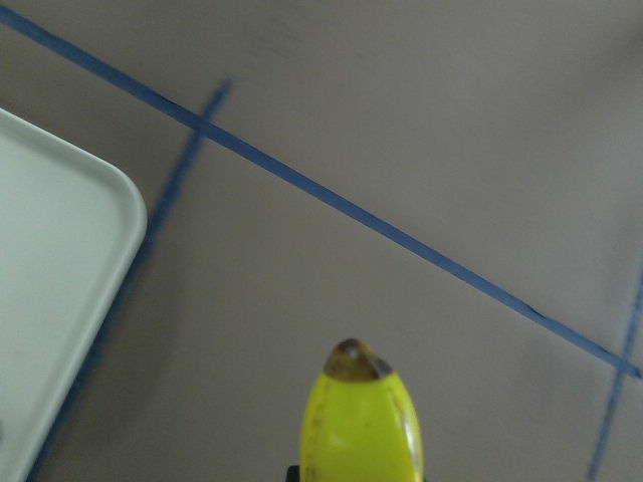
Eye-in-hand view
Comparing how far the spot at pixel <236, 343> and the spot at pixel <440, 137> are from the camera, the nearer is the spot at pixel <236, 343>.
The spot at pixel <326, 125> has a depth from the camera of 36.3 cm.
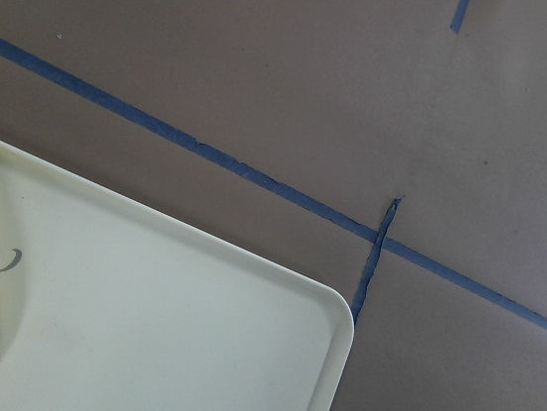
Comparing how far the spot at pixel <535, 247> and the spot at pixel <221, 268> are from the camera, the nearer is the spot at pixel <221, 268>.
The spot at pixel <324, 308> has a depth from the camera of 35.0 cm.
